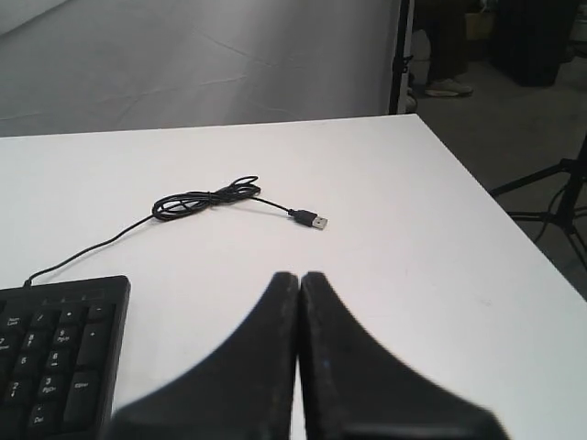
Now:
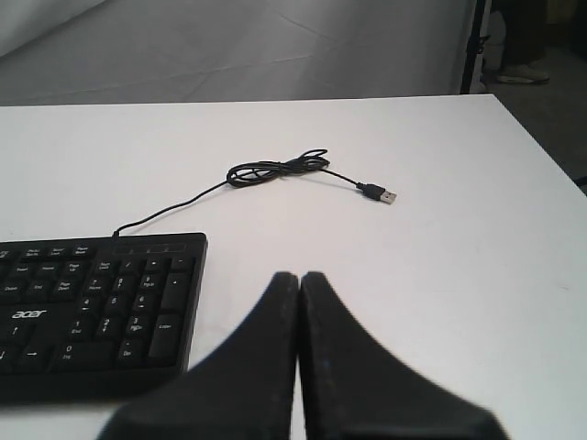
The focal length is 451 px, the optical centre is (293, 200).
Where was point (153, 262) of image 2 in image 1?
[68, 313]
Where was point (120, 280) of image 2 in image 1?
[31, 336]
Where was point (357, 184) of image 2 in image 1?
[288, 211]
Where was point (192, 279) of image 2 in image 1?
[112, 328]
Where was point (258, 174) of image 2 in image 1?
[186, 206]
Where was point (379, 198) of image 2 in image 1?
[311, 224]
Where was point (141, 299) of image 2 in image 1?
[55, 356]
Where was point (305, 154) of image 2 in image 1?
[236, 182]
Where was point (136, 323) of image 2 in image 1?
[48, 384]
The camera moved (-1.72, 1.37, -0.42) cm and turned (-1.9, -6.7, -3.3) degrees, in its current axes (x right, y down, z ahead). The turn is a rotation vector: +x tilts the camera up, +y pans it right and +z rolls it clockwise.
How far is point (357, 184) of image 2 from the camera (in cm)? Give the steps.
In image 1: (288, 211)
Lens distortion: small
Corrected for the turn = (288, 211) rotated by (1.9, 6.7, 3.3) degrees = (341, 197)
Disparity in x = 341 - 357 = -16 px
Pixels from centre = 341 - 293 = 48 px
Depth = (focal length · move right - pixels from centre · move ahead) / disparity = (451 · (-1.72) - 48 · (-0.42)) / (-16) = (-775.72 - (-20.16)) / (-16) = -755.56 / (-16) = 47.2 cm
